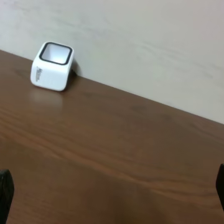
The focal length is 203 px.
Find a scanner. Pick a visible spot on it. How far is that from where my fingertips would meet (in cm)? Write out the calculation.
Where the fingertips would meet: pixel (110, 185), depth ≈ 9.5 cm
Scanner: pixel (52, 66), depth ≈ 48.0 cm
Forward = object depth − fingertip depth = 48.0 − 9.5 = 38.5 cm
Right of the fingertips ≈ -14.0 cm
Down from the fingertips ≈ -14.0 cm
Total distance = √(forward² + right² + down²) = √(38.5² + (-14.0)² + (-14.0)²) = 43.3 cm
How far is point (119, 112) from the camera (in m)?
0.50
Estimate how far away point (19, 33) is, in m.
0.61
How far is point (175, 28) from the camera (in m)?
0.53
